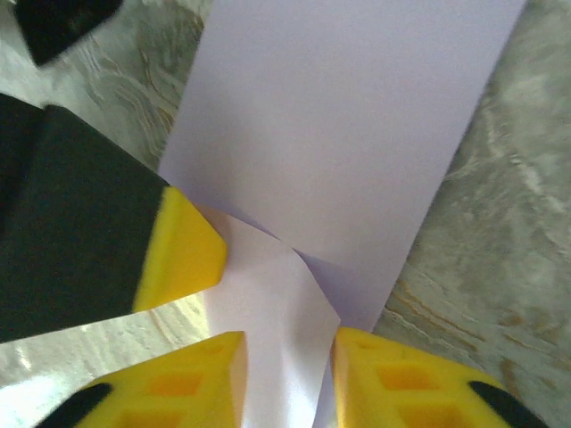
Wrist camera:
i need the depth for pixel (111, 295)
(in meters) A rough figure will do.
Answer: 0.09 m.
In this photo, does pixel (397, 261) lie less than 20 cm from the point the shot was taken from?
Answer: Yep.
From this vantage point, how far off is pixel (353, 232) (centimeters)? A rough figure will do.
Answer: 11 cm.
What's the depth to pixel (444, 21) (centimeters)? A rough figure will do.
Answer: 9 cm.
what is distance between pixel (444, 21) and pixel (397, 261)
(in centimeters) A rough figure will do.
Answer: 7 cm.
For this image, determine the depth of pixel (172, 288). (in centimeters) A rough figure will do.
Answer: 10 cm.
